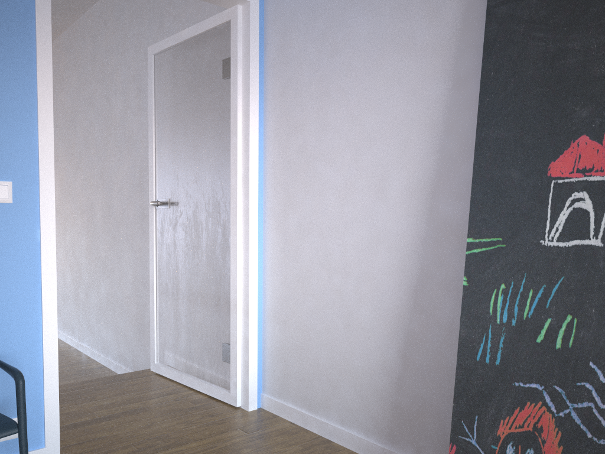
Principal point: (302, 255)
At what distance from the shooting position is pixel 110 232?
4381 millimetres

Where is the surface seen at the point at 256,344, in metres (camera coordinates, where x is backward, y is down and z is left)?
(-2.73, 0.46, 0.24)

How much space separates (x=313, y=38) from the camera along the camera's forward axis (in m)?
2.38

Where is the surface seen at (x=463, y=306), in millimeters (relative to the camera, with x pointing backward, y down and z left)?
(-1654, 160, -509)

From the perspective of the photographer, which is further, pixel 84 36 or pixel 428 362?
pixel 84 36

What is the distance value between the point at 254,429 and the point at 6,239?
4.45 ft

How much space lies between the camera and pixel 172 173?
3.15 meters

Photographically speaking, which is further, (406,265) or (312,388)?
(312,388)

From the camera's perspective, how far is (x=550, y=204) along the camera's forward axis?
4.81ft

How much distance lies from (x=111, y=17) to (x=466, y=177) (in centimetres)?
358

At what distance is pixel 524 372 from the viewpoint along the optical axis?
58.8 inches

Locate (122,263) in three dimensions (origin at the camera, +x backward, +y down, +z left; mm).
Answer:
(-4205, 65, 1451)

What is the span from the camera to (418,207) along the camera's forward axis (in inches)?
77.5

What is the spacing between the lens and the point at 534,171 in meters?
1.51

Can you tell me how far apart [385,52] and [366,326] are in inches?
43.6

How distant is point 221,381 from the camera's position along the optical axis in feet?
9.41

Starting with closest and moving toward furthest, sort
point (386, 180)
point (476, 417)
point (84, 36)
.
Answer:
1. point (476, 417)
2. point (386, 180)
3. point (84, 36)

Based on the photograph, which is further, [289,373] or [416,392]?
[289,373]

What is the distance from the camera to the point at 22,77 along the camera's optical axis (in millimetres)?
1967

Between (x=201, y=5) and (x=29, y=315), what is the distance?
209 centimetres

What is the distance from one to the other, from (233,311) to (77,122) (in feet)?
10.4

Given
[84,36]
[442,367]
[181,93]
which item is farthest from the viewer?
[84,36]

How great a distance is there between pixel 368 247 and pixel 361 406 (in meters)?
0.68
